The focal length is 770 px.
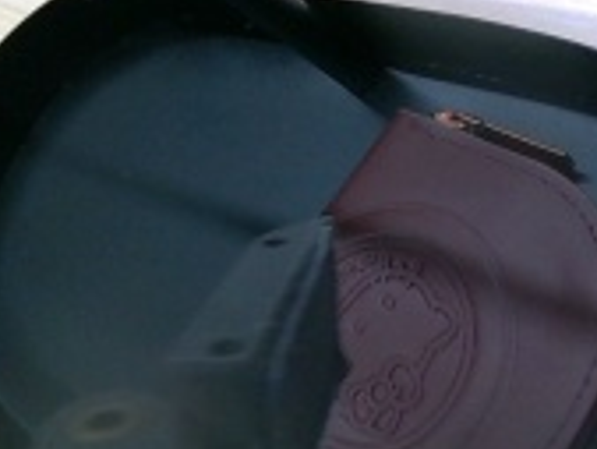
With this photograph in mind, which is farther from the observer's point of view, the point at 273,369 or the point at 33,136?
the point at 33,136

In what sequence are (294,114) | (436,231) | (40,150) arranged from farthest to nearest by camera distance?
(40,150) > (294,114) > (436,231)

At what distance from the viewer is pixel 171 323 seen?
24.5 cm

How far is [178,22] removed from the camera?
29.0 centimetres

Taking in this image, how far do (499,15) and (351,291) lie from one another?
9.5cm

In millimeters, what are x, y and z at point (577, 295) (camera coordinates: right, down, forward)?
(54, 14, 141)

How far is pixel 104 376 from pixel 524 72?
0.520 ft

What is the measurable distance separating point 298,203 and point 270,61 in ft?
0.184

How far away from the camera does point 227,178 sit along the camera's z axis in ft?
0.823

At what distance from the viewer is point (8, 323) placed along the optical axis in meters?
0.295

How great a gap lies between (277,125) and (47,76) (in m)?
0.112

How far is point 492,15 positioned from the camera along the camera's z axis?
0.698 ft

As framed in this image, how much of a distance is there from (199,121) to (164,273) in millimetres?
52

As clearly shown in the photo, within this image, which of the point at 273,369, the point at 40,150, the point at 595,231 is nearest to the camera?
the point at 273,369

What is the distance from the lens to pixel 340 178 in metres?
0.222

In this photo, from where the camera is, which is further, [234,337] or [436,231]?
[436,231]

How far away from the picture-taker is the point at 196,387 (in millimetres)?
73

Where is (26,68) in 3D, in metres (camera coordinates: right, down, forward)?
(-0.096, -0.057, 0.309)

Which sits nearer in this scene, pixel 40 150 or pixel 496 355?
pixel 496 355

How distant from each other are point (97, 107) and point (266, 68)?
0.081 m

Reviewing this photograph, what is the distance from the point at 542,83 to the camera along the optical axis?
0.185 meters

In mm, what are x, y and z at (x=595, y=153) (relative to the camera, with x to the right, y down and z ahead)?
(71, -17, 175)

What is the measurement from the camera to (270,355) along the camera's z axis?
0.245 feet
